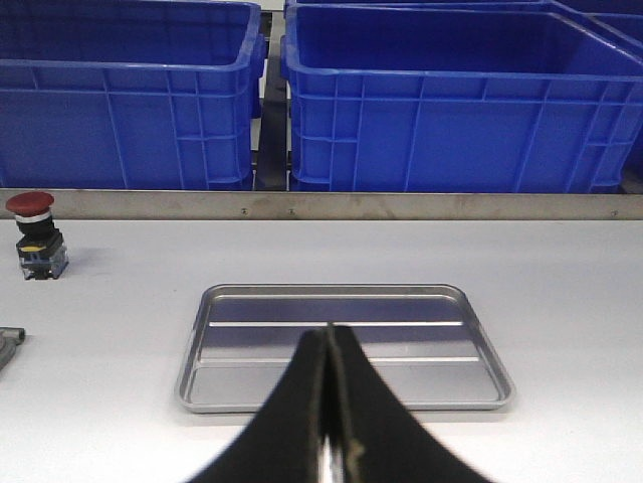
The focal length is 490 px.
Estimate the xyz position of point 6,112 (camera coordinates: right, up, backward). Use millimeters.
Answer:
(-338, 126, -526)

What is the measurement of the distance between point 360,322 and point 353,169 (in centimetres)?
21.4

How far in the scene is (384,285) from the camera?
0.454 meters

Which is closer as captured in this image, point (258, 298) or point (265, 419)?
point (265, 419)

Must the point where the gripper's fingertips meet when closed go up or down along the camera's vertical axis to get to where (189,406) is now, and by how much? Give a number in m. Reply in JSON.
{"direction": "down", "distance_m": 0.085}

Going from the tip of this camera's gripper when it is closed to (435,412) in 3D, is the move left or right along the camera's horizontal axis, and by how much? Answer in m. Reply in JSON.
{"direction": "right", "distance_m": 0.076}

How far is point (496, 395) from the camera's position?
0.353m

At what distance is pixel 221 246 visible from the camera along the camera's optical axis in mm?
528

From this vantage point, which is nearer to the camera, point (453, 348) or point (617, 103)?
point (453, 348)

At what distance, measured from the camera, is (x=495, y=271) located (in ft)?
1.642

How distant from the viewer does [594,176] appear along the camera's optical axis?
585 mm

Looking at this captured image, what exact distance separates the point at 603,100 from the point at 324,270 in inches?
13.63

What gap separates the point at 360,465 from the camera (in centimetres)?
6.5

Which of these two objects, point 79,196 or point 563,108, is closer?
point 563,108

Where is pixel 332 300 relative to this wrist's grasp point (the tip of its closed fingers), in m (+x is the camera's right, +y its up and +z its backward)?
(0.005, -0.031, -0.325)

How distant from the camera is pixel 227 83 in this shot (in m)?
0.505

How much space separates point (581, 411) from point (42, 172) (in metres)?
0.580

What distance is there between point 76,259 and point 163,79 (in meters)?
0.200

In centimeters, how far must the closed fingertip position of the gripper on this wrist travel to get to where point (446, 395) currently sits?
26.5

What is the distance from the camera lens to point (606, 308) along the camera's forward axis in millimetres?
453

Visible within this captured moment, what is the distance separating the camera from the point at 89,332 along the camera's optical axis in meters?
0.400

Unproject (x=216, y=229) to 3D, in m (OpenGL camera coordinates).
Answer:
(-0.124, 0.001, -0.560)

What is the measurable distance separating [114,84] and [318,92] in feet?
0.682

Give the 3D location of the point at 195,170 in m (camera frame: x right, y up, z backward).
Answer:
(-0.149, 0.069, -0.566)

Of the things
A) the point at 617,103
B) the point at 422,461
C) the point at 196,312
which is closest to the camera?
the point at 422,461

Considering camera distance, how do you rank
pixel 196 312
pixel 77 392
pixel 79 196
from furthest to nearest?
pixel 79 196
pixel 196 312
pixel 77 392

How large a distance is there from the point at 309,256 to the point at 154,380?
0.210 m
